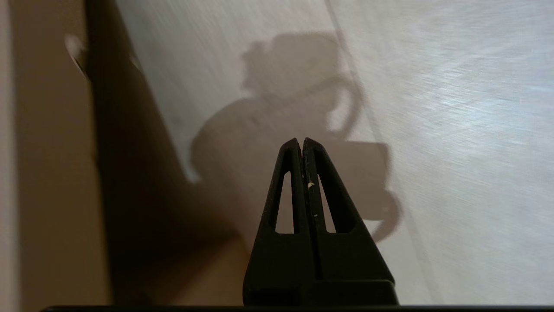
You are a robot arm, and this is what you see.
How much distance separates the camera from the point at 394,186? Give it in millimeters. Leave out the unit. 190
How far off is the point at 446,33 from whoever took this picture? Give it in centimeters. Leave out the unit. 15.9
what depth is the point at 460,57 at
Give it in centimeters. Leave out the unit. 15.9
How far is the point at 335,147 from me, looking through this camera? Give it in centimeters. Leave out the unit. 19.8
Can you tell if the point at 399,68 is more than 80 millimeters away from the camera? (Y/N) Y
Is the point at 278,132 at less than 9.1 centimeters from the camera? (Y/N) N
